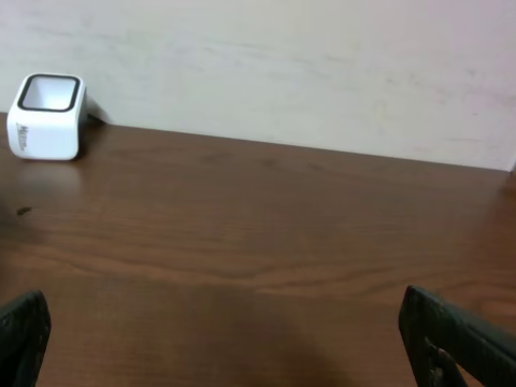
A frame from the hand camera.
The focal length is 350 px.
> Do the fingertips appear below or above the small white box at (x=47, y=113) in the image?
below
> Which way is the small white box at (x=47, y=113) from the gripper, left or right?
left
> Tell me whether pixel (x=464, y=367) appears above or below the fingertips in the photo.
below
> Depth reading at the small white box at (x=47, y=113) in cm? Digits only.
45.2
